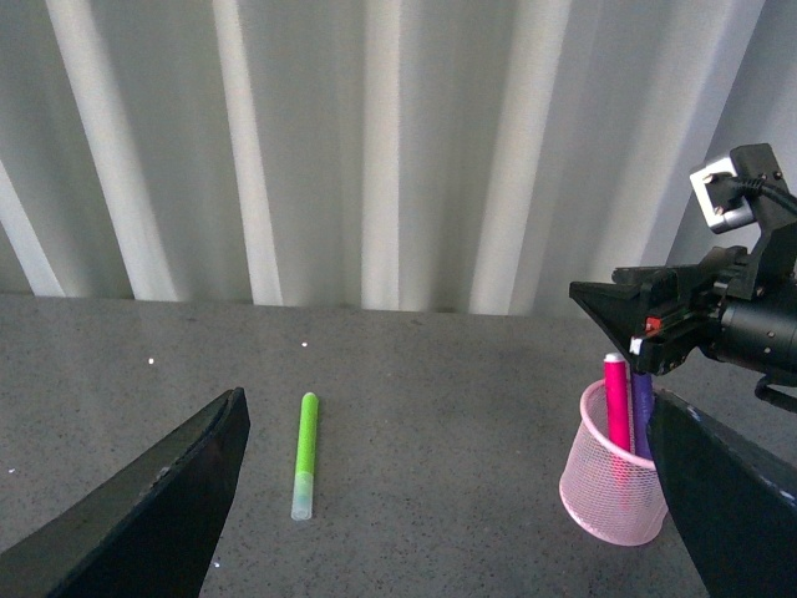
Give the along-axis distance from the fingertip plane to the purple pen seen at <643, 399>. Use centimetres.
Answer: ~19.4 centimeters
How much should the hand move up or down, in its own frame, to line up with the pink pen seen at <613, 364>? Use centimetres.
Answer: 14.0 centimeters down
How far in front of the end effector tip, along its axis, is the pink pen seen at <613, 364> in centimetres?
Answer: ~20.3 centimeters
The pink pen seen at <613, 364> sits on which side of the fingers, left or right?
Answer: right
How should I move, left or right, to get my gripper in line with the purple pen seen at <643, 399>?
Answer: right
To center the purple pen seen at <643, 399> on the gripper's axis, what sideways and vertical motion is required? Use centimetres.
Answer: 16.6 centimeters right; 16.4 centimeters down
